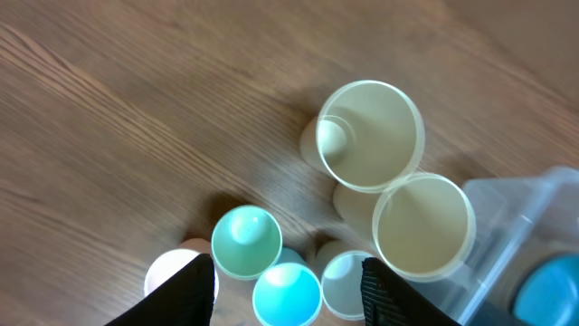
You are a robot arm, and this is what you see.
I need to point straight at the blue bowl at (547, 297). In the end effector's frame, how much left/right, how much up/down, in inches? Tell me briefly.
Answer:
Go 12.8 inches to the right and 9.5 inches down.
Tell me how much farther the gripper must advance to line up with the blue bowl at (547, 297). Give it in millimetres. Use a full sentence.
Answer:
Measured along the approach axis, the fingertips are short of the blue bowl at (547, 297) by 187 millimetres.
